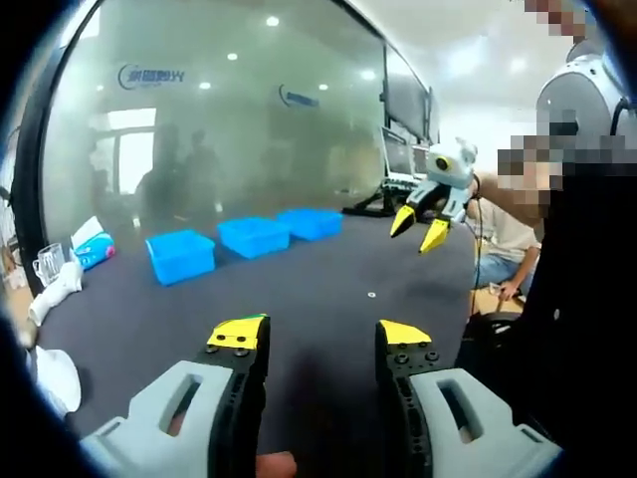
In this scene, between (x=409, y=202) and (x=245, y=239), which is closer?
(x=409, y=202)

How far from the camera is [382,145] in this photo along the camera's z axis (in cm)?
84.2

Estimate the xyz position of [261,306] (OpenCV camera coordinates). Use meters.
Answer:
(-0.081, 0.095, 0.248)

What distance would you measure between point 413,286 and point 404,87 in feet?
3.06

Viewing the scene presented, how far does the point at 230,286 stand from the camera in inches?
11.52

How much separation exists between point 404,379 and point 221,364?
68 mm

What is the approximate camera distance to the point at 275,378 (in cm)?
14.0

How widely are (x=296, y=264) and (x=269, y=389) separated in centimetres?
26.3

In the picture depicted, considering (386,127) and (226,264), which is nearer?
(226,264)

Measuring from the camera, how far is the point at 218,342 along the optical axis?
0.253 ft

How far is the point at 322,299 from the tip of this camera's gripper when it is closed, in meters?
0.15

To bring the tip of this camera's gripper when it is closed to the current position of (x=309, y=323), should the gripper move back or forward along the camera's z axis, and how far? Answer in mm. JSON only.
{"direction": "forward", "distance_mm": 95}

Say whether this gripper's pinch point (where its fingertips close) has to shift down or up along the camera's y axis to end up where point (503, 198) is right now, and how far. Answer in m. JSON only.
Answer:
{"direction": "up", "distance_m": 0.109}

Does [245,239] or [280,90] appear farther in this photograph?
[280,90]

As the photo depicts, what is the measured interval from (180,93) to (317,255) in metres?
0.65

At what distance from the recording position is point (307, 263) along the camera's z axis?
0.39m

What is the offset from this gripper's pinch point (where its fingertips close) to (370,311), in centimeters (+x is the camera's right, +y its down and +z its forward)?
(5.8, 4.7, 11.5)

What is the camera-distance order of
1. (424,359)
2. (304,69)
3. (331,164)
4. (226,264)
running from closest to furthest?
(424,359)
(226,264)
(304,69)
(331,164)

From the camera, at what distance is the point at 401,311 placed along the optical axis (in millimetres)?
235

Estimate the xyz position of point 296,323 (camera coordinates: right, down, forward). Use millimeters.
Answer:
(-33, 103, 218)

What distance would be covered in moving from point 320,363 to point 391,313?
0.371 feet

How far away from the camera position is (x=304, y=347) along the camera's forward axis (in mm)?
182

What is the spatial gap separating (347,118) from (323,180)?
1.370ft

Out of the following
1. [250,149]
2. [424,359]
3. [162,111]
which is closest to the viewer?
[424,359]

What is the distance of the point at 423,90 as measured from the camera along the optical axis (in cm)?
100.1

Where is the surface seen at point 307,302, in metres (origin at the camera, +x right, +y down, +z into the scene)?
(-0.024, 0.092, 0.261)

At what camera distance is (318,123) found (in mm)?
924
